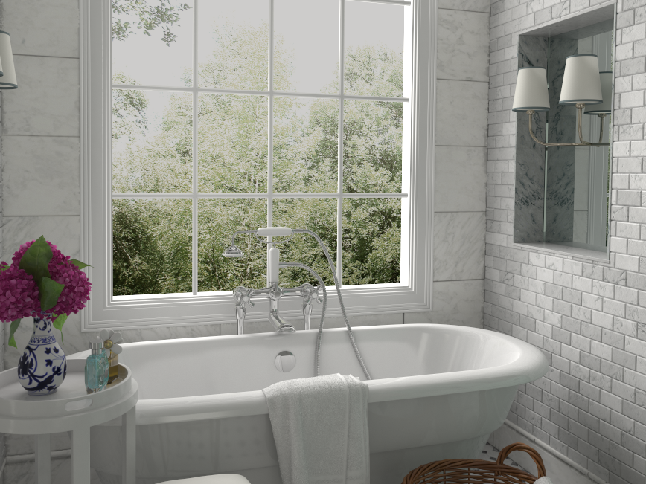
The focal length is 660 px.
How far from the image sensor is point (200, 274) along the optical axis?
8.39 metres

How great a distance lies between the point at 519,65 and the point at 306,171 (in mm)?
5431

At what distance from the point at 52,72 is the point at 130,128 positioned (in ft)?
16.8

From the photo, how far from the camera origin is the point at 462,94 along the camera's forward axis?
3613mm

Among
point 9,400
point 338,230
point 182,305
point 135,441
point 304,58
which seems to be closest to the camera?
point 9,400

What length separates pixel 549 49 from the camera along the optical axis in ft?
11.2

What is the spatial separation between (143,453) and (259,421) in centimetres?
40

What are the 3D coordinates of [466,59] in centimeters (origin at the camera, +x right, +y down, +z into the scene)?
(79, -101, 360)

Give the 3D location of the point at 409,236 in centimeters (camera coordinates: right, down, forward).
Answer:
(47, -3, 361)

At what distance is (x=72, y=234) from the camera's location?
3.07 metres

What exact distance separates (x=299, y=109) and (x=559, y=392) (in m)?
6.07

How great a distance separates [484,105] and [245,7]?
17.7 feet

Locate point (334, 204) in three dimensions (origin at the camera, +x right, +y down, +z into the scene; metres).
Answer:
(0.15, -0.51, 8.84)

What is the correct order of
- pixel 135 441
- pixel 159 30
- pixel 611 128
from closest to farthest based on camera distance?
pixel 135 441
pixel 611 128
pixel 159 30

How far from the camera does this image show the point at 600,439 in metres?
2.93

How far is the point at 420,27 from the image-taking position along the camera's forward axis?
138 inches

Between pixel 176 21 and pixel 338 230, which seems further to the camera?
pixel 176 21

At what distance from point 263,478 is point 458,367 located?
1.22m

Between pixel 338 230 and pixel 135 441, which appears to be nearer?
pixel 135 441

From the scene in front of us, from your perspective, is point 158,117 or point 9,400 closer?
point 9,400

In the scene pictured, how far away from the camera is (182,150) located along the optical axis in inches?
321

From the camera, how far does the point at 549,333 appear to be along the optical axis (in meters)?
3.23

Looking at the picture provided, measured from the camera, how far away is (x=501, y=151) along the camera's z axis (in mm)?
3565
